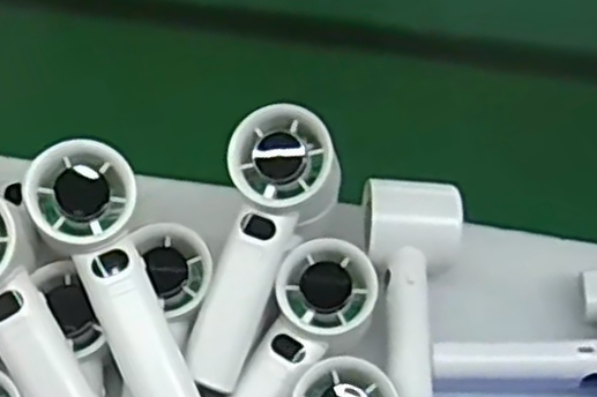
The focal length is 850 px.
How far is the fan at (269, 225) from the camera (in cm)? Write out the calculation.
Opposite edges: (286, 103), (229, 393)
Physical span ≈ 17.3 cm
Apparent span = √((286 − 229)² + (393 − 103)²) = 296 px
Distance = focal length × physical span ÷ apparent span = 850 × 17.3 ÷ 296 = 49.7 cm
